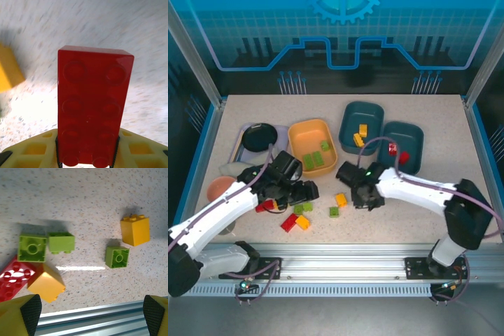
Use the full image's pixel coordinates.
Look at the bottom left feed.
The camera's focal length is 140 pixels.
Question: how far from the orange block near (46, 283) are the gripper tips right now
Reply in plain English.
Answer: That's about 3.9 inches.

